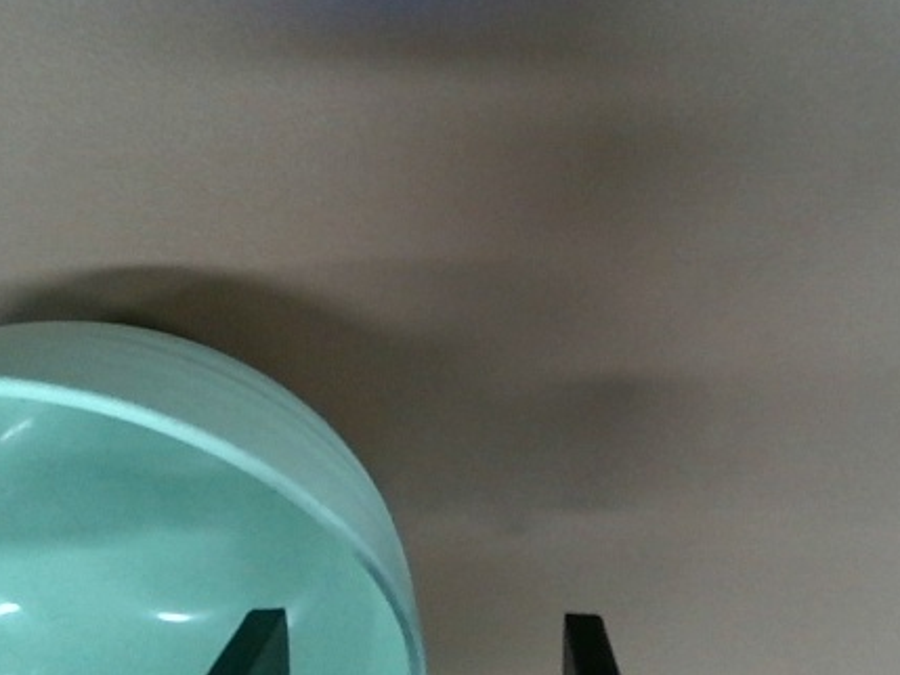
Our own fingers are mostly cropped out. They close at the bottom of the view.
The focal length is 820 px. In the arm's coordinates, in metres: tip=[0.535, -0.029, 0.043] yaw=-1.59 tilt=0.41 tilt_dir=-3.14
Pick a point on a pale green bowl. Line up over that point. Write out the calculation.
Pale green bowl: at (55, 508)
Going straight down, the gripper lands at: (430, 655)
Offset right in the image ≈ -0.089 m
Offset up in the image ≈ 0.009 m
Image right, in the arm's axes = (cos(yaw), sin(yaw)) = (cos(-1.59), sin(-1.59)) = (-0.019, -1.000)
Image up, in the arm's axes = (-sin(yaw), cos(yaw)) = (1.000, -0.019)
Move = offset right * image right + offset up * image up = -0.089 * (-0.019, -1.000) + 0.009 * (1.000, -0.019) = (0.011, 0.089) m
New position = tip + move = (0.535, -0.029) + (0.011, 0.089) = (0.546, 0.060) m
Length of the move = sqrt(0.011^2 + 0.089^2) = 0.090 m
Lined up before the move (within 0.02 m)? 0.090 >= 0.02, so no
